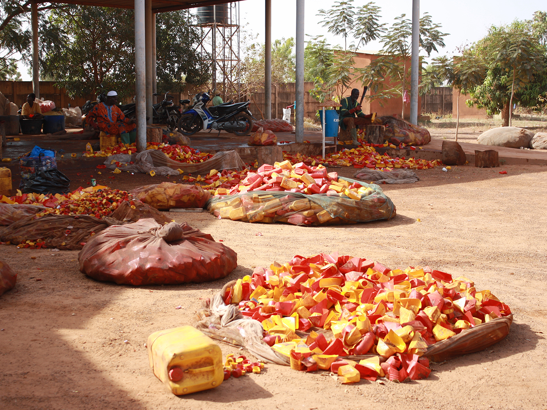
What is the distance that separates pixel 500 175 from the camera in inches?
393

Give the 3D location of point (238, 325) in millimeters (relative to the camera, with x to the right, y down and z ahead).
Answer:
(-195, 672, 2984)

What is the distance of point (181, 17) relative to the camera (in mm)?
20289

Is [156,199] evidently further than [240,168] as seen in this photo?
No

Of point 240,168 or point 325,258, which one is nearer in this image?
point 325,258

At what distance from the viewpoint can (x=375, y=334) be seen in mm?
2804

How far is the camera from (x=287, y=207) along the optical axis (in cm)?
610

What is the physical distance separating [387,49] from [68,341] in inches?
771

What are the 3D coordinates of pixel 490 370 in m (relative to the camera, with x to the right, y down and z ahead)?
(1.08, 0.82, 2.68)

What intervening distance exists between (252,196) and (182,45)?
1584cm

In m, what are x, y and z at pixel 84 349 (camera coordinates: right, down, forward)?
(-0.97, 0.74, 2.74)

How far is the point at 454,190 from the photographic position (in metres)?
8.39

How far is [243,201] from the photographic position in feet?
20.6

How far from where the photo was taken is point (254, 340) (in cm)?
283

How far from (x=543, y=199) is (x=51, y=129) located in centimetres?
1167

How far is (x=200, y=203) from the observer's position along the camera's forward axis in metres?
6.84

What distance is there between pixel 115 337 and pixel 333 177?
166 inches

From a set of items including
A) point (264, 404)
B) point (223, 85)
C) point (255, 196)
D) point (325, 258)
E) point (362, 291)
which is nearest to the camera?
point (264, 404)

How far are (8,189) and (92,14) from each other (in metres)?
13.2

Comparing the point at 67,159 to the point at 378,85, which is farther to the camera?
the point at 378,85

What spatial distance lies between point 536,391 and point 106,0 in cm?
1401

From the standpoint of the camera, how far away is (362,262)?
373 centimetres

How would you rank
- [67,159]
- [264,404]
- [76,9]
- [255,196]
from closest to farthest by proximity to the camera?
[264,404] < [255,196] < [67,159] < [76,9]
